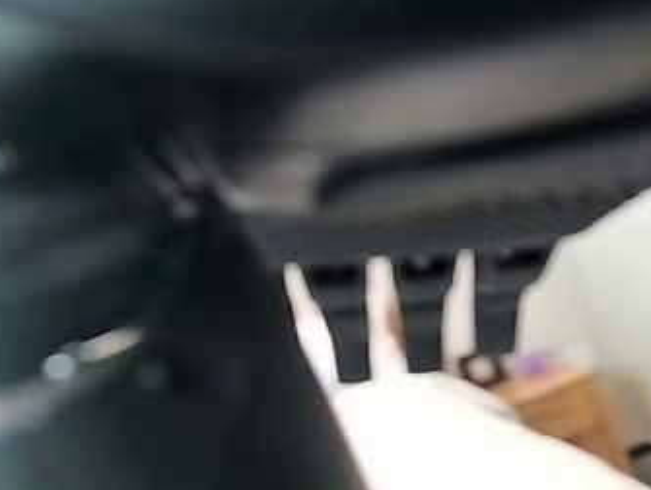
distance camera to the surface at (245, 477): 64 millimetres
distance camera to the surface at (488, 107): 57 millimetres
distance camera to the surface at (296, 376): 71 millimetres
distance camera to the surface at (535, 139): 59 millimetres
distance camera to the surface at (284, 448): 67 millimetres
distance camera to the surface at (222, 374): 65 millimetres
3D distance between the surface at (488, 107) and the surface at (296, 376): 38 millimetres
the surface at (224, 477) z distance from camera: 63 millimetres
